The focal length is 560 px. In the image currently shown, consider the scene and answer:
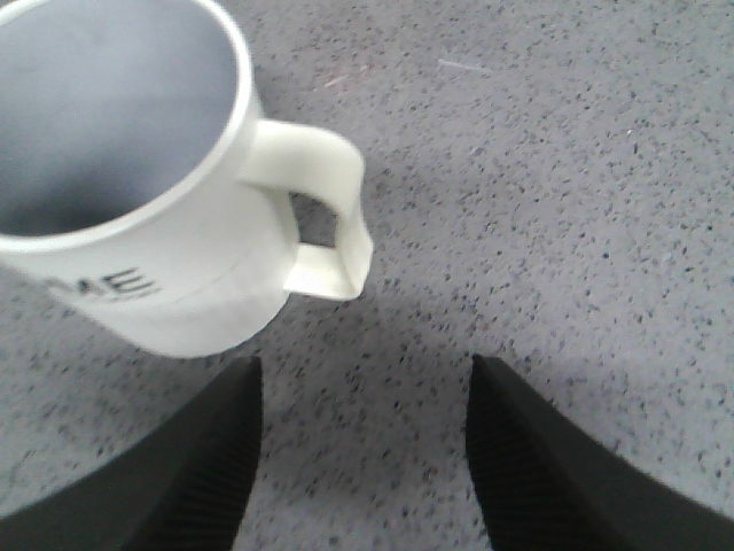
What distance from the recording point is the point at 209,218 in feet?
0.440

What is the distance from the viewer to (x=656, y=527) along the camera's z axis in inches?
2.39

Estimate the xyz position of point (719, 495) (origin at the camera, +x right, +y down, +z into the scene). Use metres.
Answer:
(0.110, 0.072, 0.176)

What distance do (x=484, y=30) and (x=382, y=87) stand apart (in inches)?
2.22

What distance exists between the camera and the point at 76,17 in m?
0.157

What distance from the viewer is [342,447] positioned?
0.190m

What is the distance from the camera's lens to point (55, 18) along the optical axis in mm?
156

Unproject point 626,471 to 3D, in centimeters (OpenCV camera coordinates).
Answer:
(3.5, 2.7, 7.5)

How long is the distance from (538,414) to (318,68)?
8.27 inches

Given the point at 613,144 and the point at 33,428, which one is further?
the point at 613,144

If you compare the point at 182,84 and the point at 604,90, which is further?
the point at 604,90

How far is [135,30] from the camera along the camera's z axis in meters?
0.162

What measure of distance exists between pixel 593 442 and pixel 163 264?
101mm

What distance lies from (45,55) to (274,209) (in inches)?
3.03

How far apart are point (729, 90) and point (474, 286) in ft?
0.465

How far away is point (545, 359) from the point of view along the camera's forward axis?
197 mm

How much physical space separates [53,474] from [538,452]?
0.178m

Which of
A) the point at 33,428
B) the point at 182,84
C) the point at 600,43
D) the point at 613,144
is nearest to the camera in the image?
the point at 182,84

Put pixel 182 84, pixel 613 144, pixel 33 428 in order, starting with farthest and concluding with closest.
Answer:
1. pixel 613 144
2. pixel 33 428
3. pixel 182 84

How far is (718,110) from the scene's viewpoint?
235mm

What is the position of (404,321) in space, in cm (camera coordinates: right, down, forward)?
(1.5, 2.2, 20.7)

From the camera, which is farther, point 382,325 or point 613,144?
point 613,144

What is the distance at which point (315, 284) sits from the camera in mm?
200
